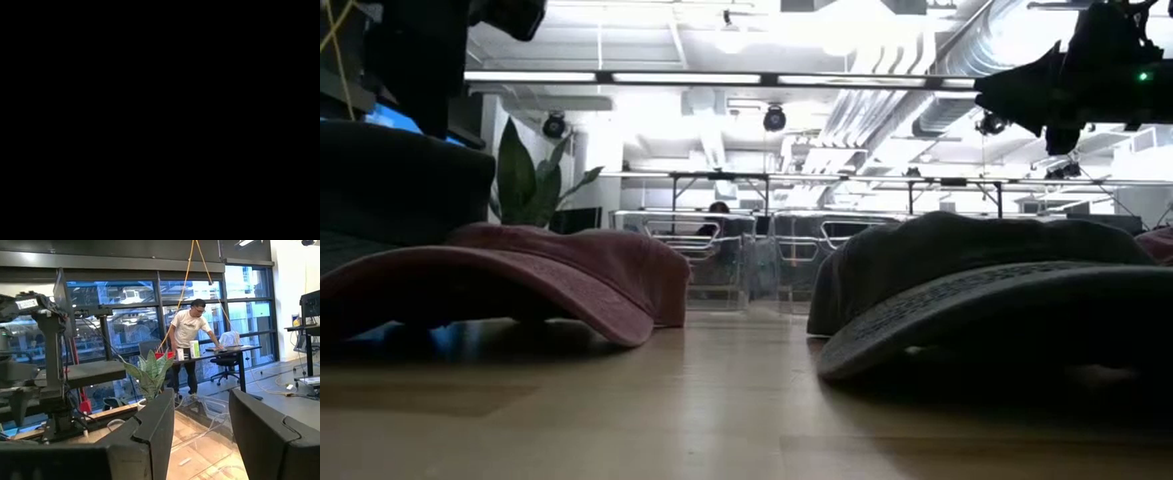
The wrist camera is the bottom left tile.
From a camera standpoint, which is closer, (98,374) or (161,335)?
(98,374)

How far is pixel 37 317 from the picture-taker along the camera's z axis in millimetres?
702

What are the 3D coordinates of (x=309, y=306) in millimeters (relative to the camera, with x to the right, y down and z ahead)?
(2263, -815, 3010)

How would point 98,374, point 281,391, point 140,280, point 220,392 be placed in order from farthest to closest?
point 140,280 → point 220,392 → point 281,391 → point 98,374

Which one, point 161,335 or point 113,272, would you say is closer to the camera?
point 113,272

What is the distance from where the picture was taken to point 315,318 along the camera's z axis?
291.1cm

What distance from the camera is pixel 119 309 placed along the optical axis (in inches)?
158.48

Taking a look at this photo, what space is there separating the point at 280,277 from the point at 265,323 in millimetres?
1167

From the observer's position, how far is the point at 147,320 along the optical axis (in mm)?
4207

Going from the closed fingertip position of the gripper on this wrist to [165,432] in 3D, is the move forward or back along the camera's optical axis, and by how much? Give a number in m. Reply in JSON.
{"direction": "back", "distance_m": 0.029}

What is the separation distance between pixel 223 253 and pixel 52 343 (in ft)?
15.894

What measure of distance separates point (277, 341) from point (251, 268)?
6.306 feet

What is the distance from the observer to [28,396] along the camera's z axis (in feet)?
1.636

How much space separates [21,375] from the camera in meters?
0.473

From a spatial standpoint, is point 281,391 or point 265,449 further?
point 281,391

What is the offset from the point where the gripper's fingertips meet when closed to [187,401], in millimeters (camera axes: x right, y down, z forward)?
(78, 128, 661)

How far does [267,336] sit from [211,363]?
6.470 ft

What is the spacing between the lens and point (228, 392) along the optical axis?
3.652 meters

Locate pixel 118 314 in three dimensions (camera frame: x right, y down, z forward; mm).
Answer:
(-742, -829, 4028)

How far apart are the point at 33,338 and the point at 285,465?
13.582 feet

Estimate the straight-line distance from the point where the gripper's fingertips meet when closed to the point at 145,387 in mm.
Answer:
587

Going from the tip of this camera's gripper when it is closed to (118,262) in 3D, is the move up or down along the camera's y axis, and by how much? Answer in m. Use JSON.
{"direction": "up", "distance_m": 1.719}

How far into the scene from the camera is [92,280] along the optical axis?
12.605 ft

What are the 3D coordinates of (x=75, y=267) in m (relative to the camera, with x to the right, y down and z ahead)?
(-1.357, -1.512, 3.664)

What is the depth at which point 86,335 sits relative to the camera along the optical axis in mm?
3691

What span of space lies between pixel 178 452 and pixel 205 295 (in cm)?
453.0

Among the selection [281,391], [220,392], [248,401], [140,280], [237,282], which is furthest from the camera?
[237,282]
